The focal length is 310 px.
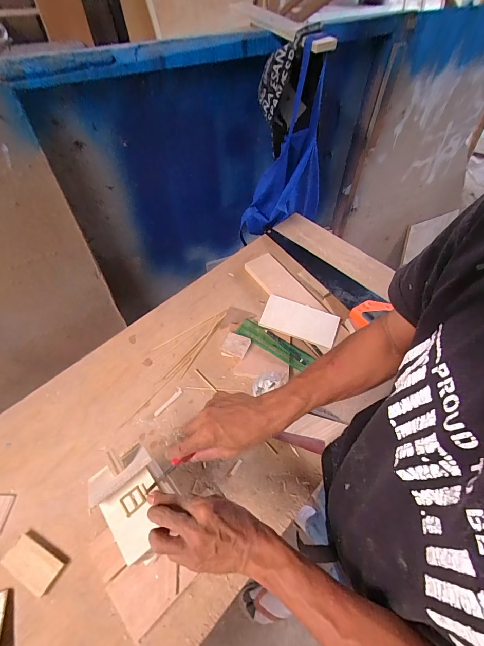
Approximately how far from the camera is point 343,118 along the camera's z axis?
3.526 feet

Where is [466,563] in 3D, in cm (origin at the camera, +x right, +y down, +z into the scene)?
(15.2, 16.2, 20.8)

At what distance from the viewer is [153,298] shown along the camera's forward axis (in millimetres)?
1171

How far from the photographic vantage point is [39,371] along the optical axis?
921 millimetres

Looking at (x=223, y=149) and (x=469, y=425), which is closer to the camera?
(x=469, y=425)

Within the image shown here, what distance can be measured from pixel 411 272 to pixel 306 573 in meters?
0.360

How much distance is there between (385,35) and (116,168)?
3.179 feet

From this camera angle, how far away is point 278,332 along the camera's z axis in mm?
720

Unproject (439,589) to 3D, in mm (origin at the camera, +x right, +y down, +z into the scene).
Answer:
(149, 200, 232)

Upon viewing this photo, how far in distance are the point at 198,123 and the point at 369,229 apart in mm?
1058

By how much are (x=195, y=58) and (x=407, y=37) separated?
35.58 inches

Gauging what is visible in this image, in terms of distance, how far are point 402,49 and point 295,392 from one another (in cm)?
136.9

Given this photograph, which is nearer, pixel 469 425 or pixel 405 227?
pixel 469 425

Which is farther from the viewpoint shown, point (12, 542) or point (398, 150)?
point (398, 150)

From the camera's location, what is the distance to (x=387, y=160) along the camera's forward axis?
138.6cm

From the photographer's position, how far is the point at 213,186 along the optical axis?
1012 mm

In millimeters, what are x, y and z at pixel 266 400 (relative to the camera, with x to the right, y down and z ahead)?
(33, 107, 422)

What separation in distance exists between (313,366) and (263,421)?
10.9 cm

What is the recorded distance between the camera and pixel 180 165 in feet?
3.115

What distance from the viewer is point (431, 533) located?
10.23 inches

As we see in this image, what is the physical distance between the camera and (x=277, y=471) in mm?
575

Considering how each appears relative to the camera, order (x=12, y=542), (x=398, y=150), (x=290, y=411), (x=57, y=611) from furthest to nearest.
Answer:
(x=398, y=150) > (x=12, y=542) > (x=57, y=611) > (x=290, y=411)

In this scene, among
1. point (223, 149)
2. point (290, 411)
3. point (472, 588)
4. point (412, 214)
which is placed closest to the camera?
point (472, 588)
